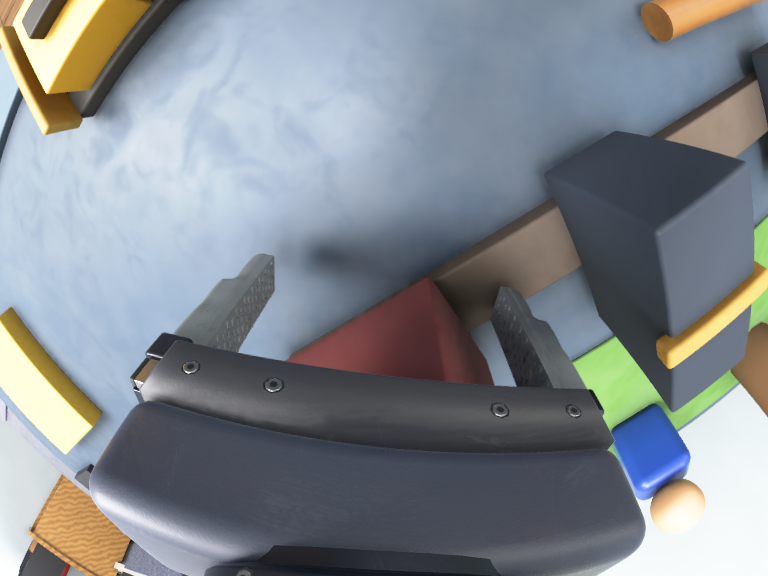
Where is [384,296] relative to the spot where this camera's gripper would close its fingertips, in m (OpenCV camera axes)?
(-0.001, 0.005, 0.033)

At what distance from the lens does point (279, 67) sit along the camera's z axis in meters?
0.138

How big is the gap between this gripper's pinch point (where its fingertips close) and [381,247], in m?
0.029

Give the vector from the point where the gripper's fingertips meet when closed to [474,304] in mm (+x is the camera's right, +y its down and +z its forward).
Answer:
(48, 9, 17)

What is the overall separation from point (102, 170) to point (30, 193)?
10.5 cm

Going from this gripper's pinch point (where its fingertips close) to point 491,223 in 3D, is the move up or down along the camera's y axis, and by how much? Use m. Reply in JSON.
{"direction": "up", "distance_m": 0.035}

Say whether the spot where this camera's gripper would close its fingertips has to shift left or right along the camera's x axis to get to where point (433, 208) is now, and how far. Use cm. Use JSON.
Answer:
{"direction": "right", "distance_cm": 2.4}

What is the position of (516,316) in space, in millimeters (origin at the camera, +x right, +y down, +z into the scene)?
(56, 12, 137)

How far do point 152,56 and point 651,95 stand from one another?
28.4cm

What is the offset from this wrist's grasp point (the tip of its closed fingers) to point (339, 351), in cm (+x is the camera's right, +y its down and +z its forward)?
(-2.3, 3.2, 0.3)

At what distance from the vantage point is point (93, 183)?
16.2cm

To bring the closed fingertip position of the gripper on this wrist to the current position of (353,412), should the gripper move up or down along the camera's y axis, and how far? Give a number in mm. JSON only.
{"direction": "down", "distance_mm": 25}

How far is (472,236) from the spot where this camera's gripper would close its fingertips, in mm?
56

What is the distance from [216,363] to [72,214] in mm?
227

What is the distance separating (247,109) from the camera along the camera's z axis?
0.147m

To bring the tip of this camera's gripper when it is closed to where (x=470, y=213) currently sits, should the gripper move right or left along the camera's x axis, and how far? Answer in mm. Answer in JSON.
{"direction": "right", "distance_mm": 44}

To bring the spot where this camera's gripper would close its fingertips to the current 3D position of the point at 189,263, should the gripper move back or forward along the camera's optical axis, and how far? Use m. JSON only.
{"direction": "forward", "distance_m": 0.026}

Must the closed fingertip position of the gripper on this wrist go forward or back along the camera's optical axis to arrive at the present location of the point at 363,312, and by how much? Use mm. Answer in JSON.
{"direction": "forward", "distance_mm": 35}

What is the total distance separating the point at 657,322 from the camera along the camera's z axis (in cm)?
9.5

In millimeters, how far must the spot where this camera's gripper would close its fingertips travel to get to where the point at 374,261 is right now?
28
